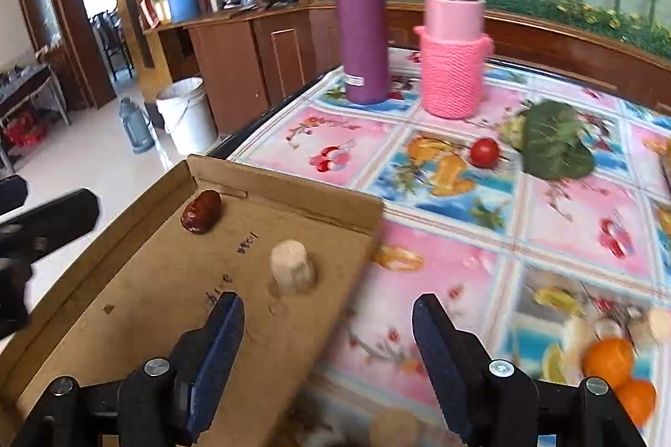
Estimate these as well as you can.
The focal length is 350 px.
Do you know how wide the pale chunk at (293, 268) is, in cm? I'd estimate 3 centimeters.
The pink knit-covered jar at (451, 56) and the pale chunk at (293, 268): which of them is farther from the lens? The pink knit-covered jar is the farther one.
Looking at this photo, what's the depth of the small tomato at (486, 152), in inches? Looks like 12 inches.
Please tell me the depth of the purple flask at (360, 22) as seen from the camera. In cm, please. Somewhere near 37 centimeters.
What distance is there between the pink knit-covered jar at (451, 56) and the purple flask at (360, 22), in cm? My estimate is 12 centimeters.
